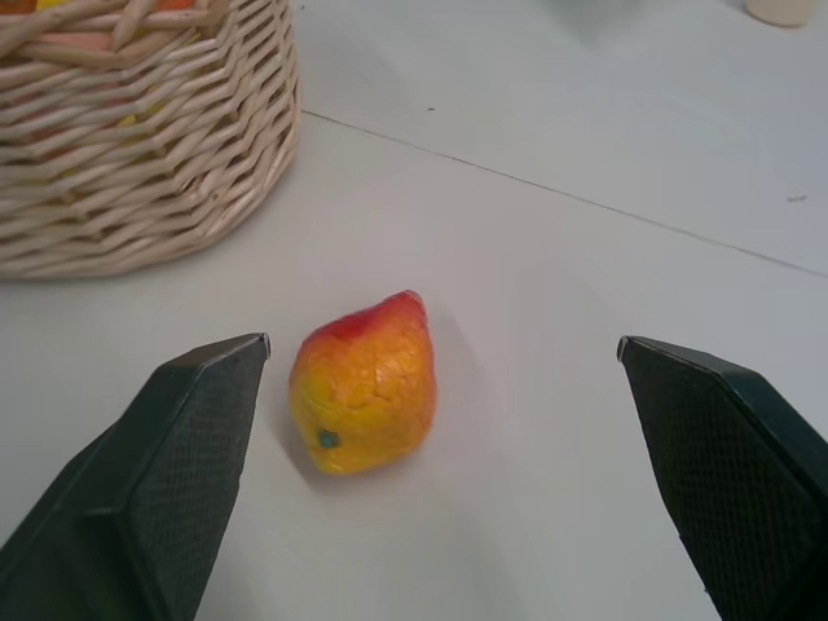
What's the actual width across the small red-yellow apple?
Answer:
4.7 cm
How far is the small red-yellow apple from me, looking through this camera?
Answer:
15.2 cm
